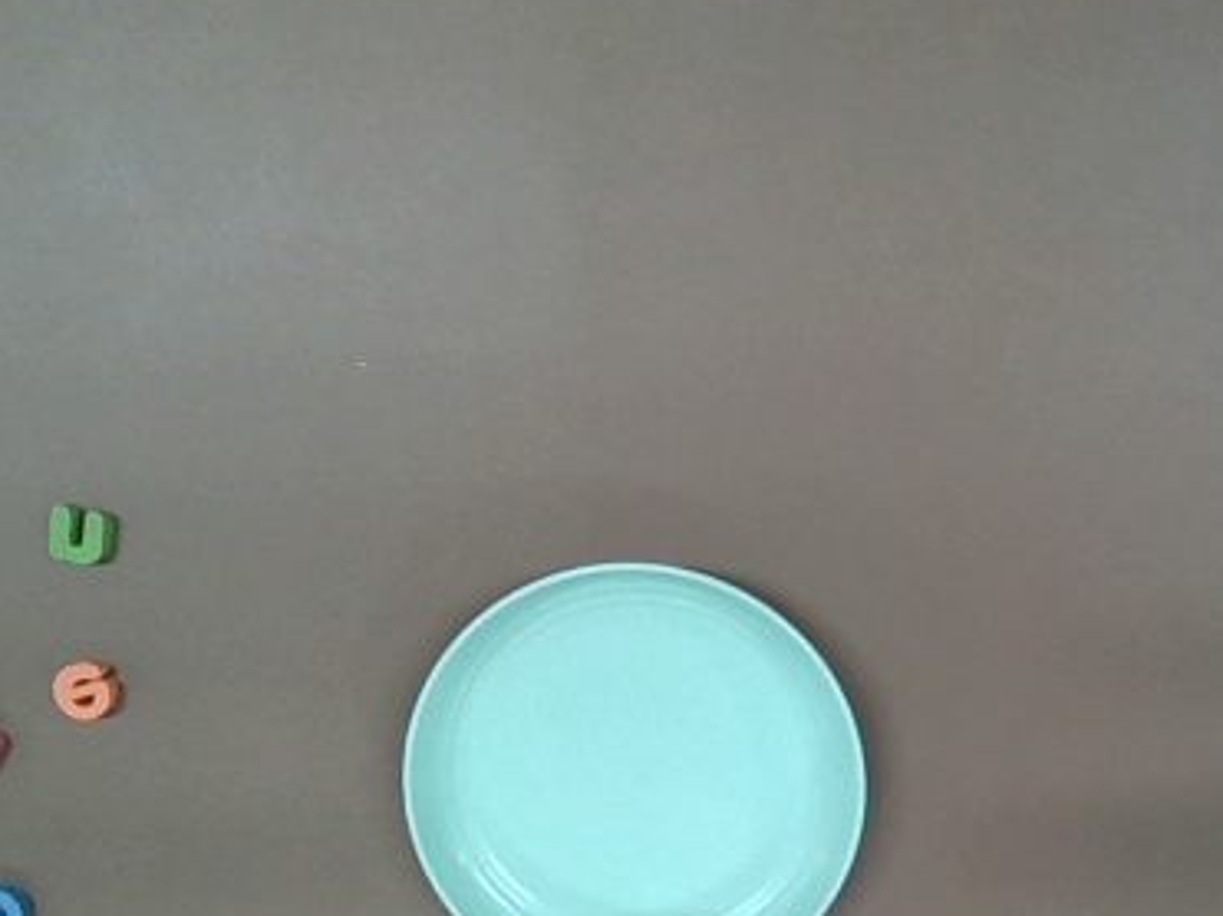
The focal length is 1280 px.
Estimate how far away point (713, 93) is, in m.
0.510
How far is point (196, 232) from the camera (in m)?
0.526
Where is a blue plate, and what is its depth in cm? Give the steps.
Position in the image: (637, 779)
Opposite edges: (403, 782), (865, 782)
Span in the image = 865 − 403 = 462 px
Real span ≈ 19.9 cm
Distance from the camera = focal length × real span ÷ span in the image = 1280 × 19.9 ÷ 462 = 55.1 cm
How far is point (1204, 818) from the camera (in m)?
0.571
